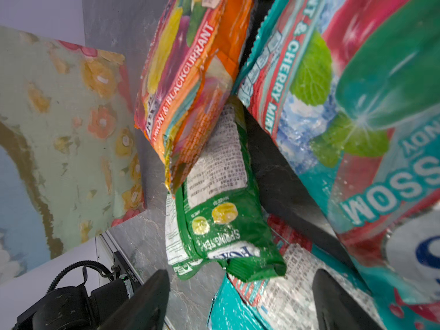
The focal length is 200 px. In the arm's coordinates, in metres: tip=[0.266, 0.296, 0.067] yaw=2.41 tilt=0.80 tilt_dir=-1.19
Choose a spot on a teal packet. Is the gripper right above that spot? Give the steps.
Teal packet: at (276, 302)
Where the gripper would land: (262, 265)
Error right in the picture ≈ 0.004 m
Error up in the picture ≈ -0.025 m
Picture right, in the arm's axes = (cos(yaw), sin(yaw)) = (cos(2.41), sin(2.41)) = (-0.744, 0.668)
Picture up, in the arm's axes = (-sin(yaw), cos(yaw)) = (-0.668, -0.744)
Move = error right × picture right + error up × picture up = 0.004 × (-0.744, 0.668) + (-0.025) × (-0.668, -0.744) = (0.014, 0.021) m
New position = tip + move = (0.266, 0.296) + (0.014, 0.021) = (0.280, 0.317) m
Length of the move = √(0.014² + 0.021²) = 0.025 m
Lined up (within 0.02 m)? 0.025 ≥ 0.02, so no
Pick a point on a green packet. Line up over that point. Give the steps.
Green packet: at (221, 212)
Where the gripper would land: (262, 265)
Error right in the picture ≈ -0.025 m
Error up in the picture ≈ 0.025 m
Picture right, in the arm's axes = (cos(yaw), sin(yaw)) = (cos(2.41), sin(2.41)) = (-0.744, 0.668)
Picture up, in the arm's axes = (-sin(yaw), cos(yaw)) = (-0.668, -0.744)
Move = error right × picture right + error up × picture up = -0.025 × (-0.744, 0.668) + 0.025 × (-0.668, -0.744) = (0.002, -0.035) m
New position = tip + move = (0.266, 0.296) + (0.002, -0.035) = (0.268, 0.261) m
Length of the move = √(0.002² + (-0.035)²) = 0.035 m
Already lined up (within 0.02 m)? 0.035 ≥ 0.02, so no
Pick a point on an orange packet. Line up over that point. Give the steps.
Orange packet: at (194, 91)
Where the gripper would land: (262, 265)
Error right in the picture ≈ -0.029 m
Error up in the picture ≈ 0.087 m
Picture right, in the arm's axes = (cos(yaw), sin(yaw)) = (cos(2.41), sin(2.41)) = (-0.744, 0.668)
Picture up, in the arm's axes = (-sin(yaw), cos(yaw)) = (-0.668, -0.744)
Move = error right × picture right + error up × picture up = -0.029 × (-0.744, 0.668) + 0.087 × (-0.668, -0.744) = (-0.037, -0.084) m
New position = tip + move = (0.266, 0.296) + (-0.037, -0.084) = (0.229, 0.212) m
Length of the move = √((-0.037)² + (-0.084)²) = 0.092 m
Already lined up (within 0.02 m)? 0.092 ≥ 0.02, so no
